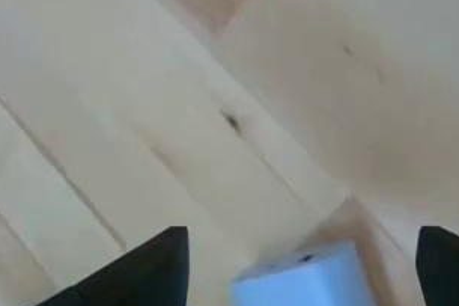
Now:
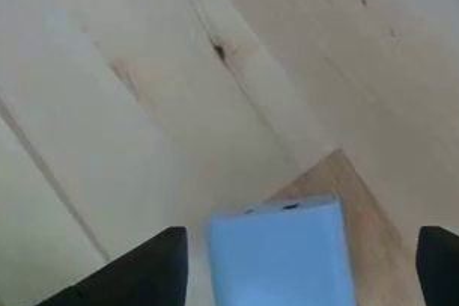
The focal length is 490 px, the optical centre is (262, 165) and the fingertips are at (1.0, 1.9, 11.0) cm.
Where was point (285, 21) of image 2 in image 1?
[281, 85]
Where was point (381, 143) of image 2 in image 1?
[391, 185]
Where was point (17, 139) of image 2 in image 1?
[98, 221]
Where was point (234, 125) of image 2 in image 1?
[255, 187]
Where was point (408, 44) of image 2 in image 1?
[398, 84]
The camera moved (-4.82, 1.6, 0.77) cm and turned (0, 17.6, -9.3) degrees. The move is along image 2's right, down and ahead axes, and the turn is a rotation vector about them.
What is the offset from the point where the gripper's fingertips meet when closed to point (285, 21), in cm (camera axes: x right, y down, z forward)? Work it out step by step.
Match in image 1: (281, 85)
Lens distortion: small
With the camera's turn undone = (281, 85) rotated by (0, -17.6, 9.3) degrees = (141, 74)
Disparity in x = 141 − 285 = -144 px
Pixels from centre = 141 − 262 = -121 px
Depth = (focal length × move right − pixels from centre × move ahead) / disparity = (490 × (-4.82) − (-121) × 0.77) / (-144) = (-2361.8 − (-93.17)) / (-144) = -2268.63 / (-144) = 15.8 cm
Right of the camera = (x − centre x) × depth / focal length = (285 − 262) × 15.8 / 490 = 0.7 cm
Down from the camera = (y − centre y) × depth / focal length = (21 − 165) × 15.8 / 490 = -4.6 cm
From the fingertips = (right, down, depth) − fingertips = (0.7, -4.6, 15.8) − (1.0, 1.9, 11.0) = (-0.3, -6.5, 4.8) cm
Between the fingers? no
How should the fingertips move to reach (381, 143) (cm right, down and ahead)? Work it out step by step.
Match in image 1: (391, 185)
Lens distortion: small
With the camera's turn undone = (391, 185) rotated by (0, -17.6, 9.3) degrees = (234, 192)
Disparity in x = 234 − 381 = -147 px
Pixels from centre = 234 − 262 = -28 px
Depth = (focal length × move right − pixels from centre × move ahead) / disparity = (490 × (-4.82) − (-28) × 0.77) / (-147) = (-2361.8 − (-21.56)) / (-147) = -2340.24 / (-147) = 15.9 cm
Right of the camera = (x − centre x) × depth / focal length = (381 − 262) × 15.9 / 490 = 3.9 cm
Down from the camera = (y − centre y) × depth / focal length = (143 − 165) × 15.9 / 490 = -0.7 cm
From the fingertips = (right, down, depth) − fingertips = (3.9, -0.7, 15.9) − (1.0, 1.9, 11.0) = (2.9, -2.6, 4.9) cm
Between the fingers? no
